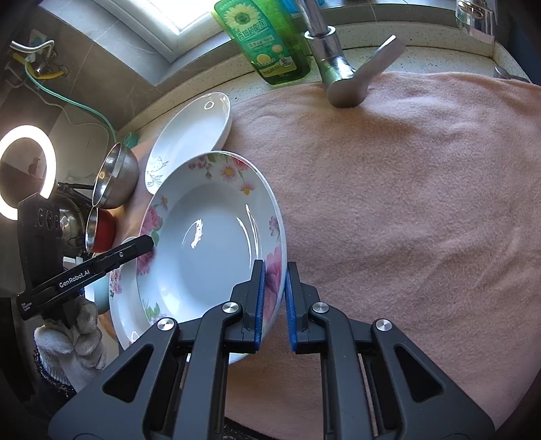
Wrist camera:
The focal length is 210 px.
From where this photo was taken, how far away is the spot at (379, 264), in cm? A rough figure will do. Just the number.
14
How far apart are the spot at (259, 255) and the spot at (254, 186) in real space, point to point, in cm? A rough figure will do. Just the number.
5
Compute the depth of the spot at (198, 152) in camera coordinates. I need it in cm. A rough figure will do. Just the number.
28
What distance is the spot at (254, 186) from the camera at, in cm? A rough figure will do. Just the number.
14
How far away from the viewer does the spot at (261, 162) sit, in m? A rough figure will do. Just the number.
0.22
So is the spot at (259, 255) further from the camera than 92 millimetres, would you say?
yes
